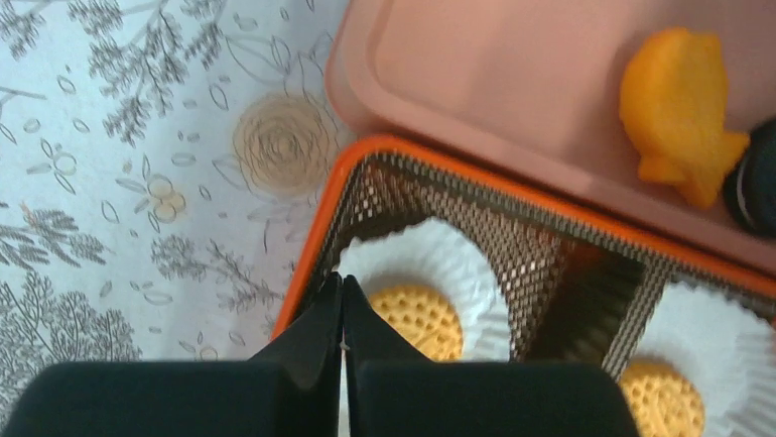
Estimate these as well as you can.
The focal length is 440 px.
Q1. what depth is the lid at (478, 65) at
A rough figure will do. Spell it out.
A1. one hundred fifty-one millimetres

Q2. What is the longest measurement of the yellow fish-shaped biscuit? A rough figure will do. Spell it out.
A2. sixty-three millimetres

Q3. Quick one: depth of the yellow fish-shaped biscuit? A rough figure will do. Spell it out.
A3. one hundred thirty-seven millimetres

